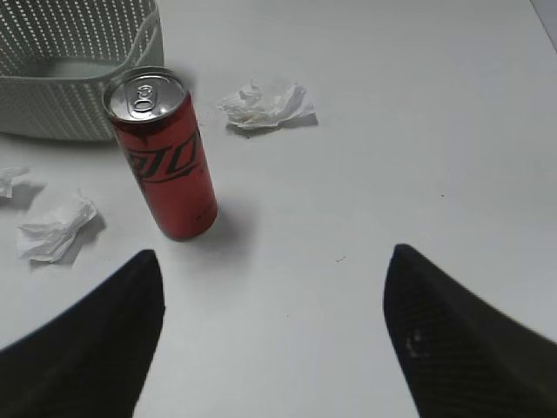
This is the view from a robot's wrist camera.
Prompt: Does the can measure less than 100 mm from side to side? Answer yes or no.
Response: yes

